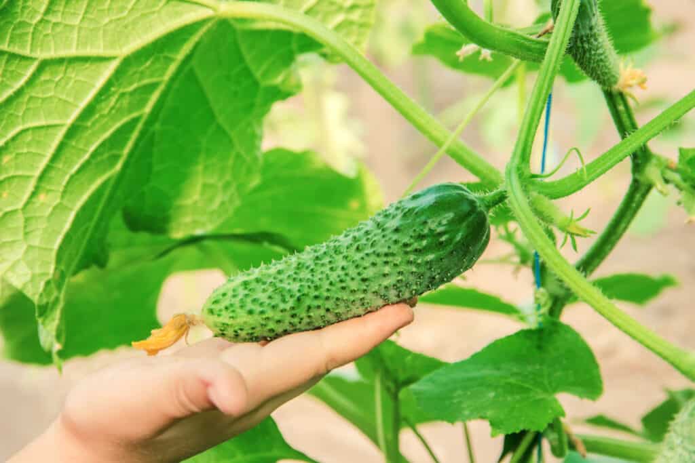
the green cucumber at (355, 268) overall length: 11.3 centimetres
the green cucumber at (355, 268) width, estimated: 3.1 centimetres
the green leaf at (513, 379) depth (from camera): 50.3 centimetres
